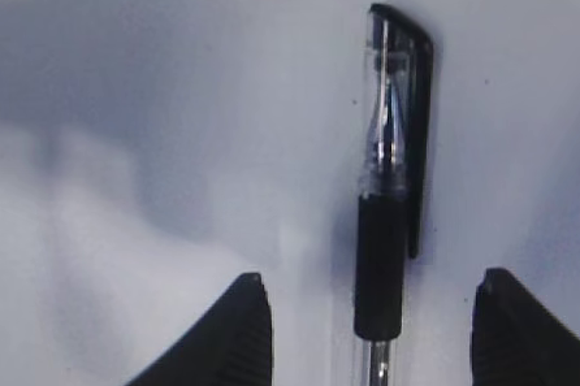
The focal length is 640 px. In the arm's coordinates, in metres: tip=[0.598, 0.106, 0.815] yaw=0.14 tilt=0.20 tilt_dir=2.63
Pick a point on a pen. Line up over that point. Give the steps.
Pen: at (382, 233)
Spot straight below the gripper: (373, 266)
Error right in the picture ≈ 0.001 m
Error up in the picture ≈ 0.008 m
Picture right, in the arm's axes = (cos(yaw), sin(yaw)) = (cos(0.14), sin(0.14)) = (0.990, 0.140)
Picture up, in the arm's axes = (-sin(yaw), cos(yaw)) = (-0.140, 0.990)
Move = error right × picture right + error up × picture up = 0.001 × (0.990, 0.140) + 0.008 × (-0.140, 0.990) = (0.000, 0.008) m
New position = tip + move = (0.598, 0.106) + (0.000, 0.008) = (0.598, 0.114) m
Length of the move = √(0.000² + 0.008²) = 0.008 m
Lined up to begin with (within 0.02 m)? 0.008 < 0.02, so yes
